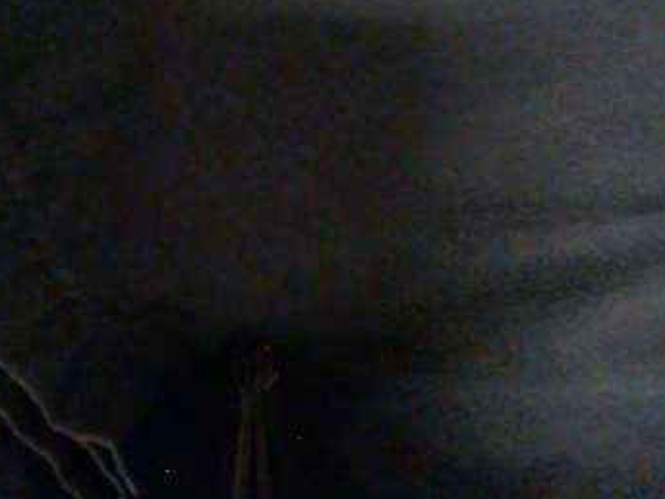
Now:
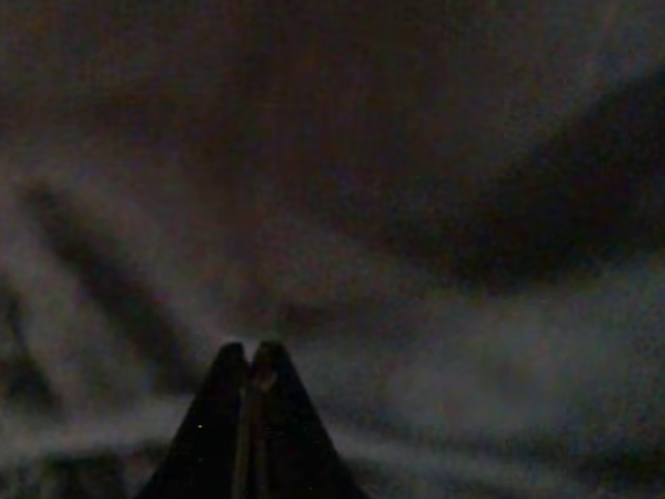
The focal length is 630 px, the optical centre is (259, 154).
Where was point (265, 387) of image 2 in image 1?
on the gripper
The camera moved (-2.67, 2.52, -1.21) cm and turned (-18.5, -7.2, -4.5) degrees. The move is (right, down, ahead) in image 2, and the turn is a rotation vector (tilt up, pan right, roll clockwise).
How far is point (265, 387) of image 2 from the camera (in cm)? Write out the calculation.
Same point in image 1: it moves with the camera, so can't triangulate
Depth ≈ 7.7 cm
